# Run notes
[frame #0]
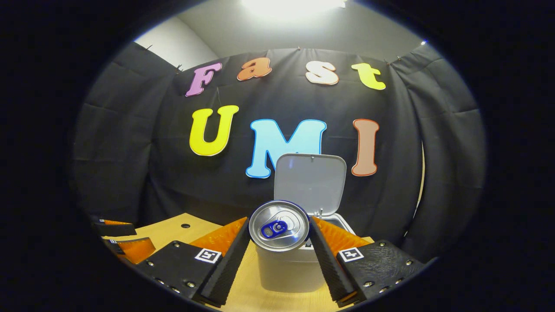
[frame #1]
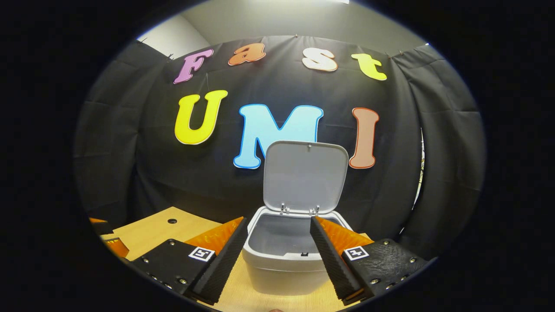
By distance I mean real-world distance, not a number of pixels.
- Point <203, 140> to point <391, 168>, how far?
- 88.5 cm
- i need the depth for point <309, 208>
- 32.4 cm
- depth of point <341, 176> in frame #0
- 33.7 cm
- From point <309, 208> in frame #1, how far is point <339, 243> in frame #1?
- 25.2 cm
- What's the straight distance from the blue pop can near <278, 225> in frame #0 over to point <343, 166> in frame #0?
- 27.4 cm
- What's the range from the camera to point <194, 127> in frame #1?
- 52.9 cm
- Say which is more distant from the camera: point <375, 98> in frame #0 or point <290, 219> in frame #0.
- Point <375, 98> in frame #0
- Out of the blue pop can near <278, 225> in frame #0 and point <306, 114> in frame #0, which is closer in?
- The blue pop can near <278, 225> in frame #0
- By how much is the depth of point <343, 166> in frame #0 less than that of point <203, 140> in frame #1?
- 18.8 cm
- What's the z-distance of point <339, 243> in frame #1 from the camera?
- 8.3 cm
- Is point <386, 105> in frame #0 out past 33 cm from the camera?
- Yes
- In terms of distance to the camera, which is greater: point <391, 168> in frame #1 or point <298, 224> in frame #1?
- Point <391, 168> in frame #1
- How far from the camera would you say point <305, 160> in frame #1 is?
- 29.8 cm
